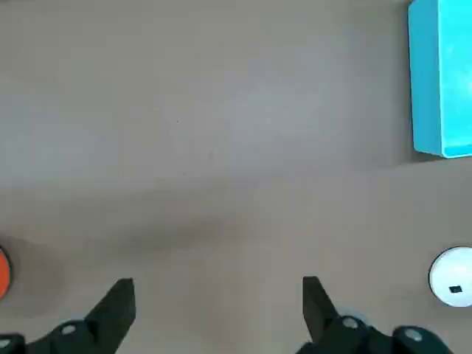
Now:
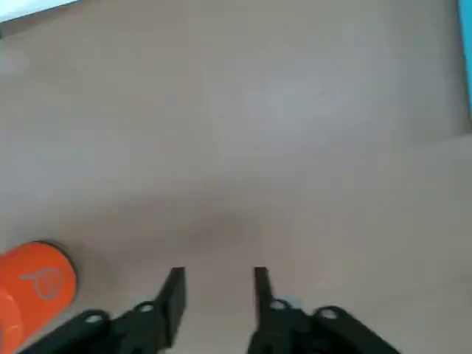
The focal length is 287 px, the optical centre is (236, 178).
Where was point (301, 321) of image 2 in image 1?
on the gripper
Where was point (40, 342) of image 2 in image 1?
on the gripper
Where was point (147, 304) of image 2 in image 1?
on the gripper
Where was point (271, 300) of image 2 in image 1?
on the gripper
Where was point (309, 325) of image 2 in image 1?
on the gripper
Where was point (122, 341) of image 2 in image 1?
on the gripper
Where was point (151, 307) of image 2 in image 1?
on the gripper
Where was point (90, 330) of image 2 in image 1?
on the gripper
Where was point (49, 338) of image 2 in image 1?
on the gripper
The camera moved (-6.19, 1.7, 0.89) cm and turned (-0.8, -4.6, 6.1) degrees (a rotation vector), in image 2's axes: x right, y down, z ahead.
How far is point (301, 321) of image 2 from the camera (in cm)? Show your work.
Match in image 1: it moves with the camera, so can't triangulate
Estimated depth ≈ 10.0 cm
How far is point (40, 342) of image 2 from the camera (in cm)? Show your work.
Match in image 1: it moves with the camera, so can't triangulate
Estimated depth ≈ 9.0 cm
